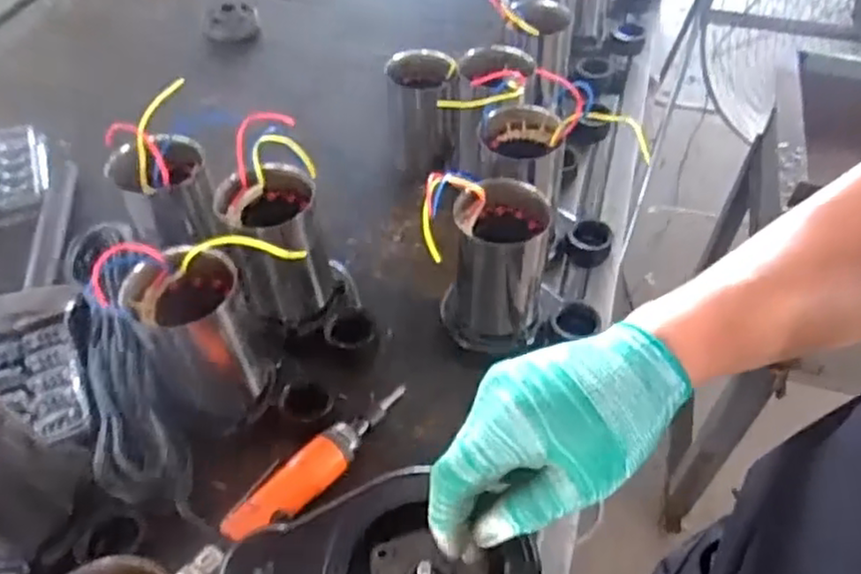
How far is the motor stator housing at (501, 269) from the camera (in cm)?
72.2
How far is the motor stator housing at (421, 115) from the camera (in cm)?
92.6
